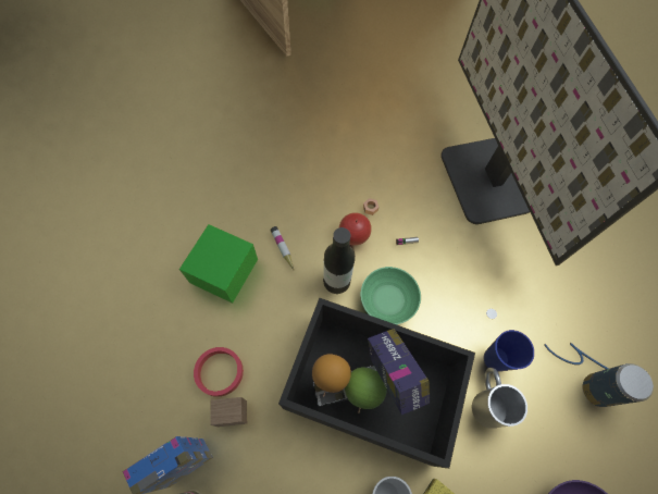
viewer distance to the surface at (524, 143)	0.904 metres
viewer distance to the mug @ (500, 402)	0.891 metres
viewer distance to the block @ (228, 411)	0.815 metres
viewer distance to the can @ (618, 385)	0.797 metres
